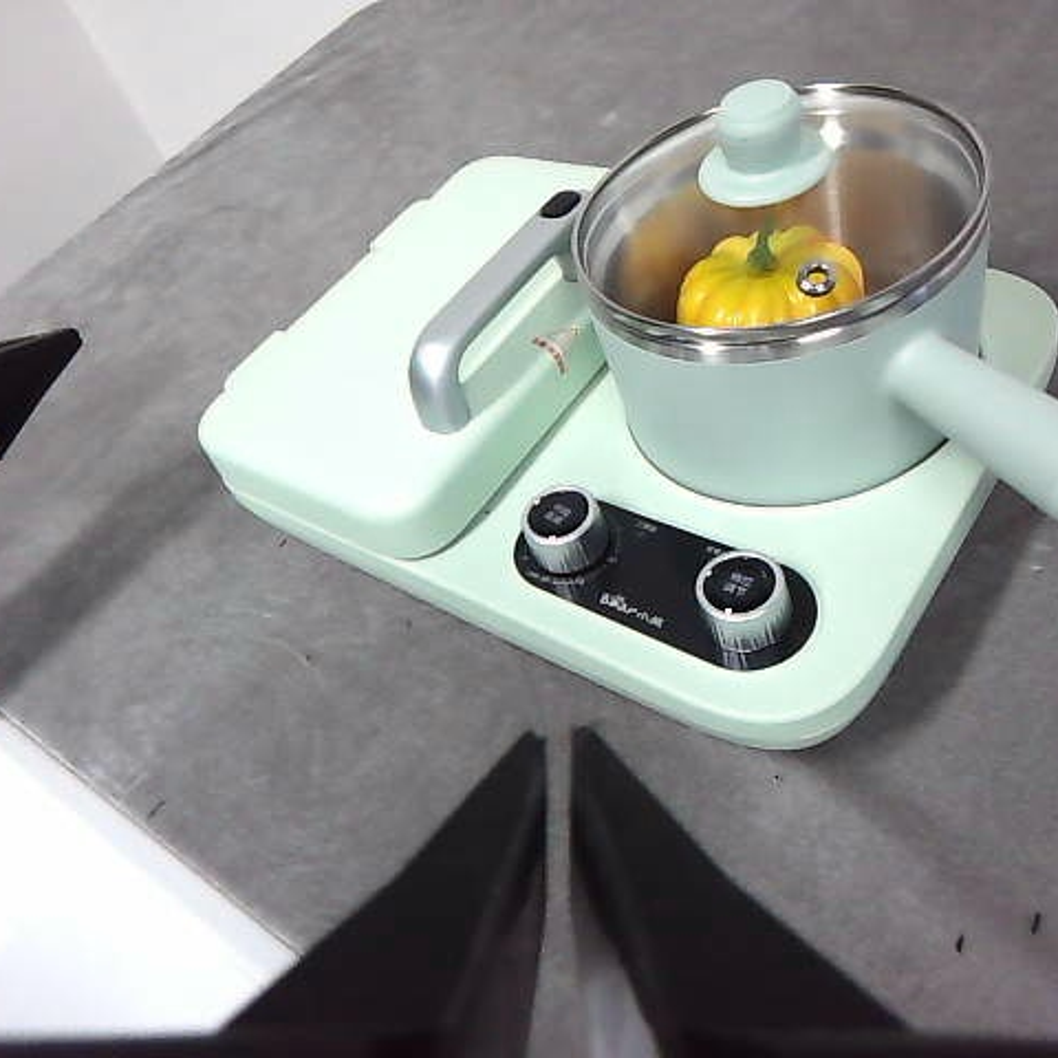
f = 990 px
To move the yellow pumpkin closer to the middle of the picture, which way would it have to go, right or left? left
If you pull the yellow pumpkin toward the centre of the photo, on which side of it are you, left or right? left
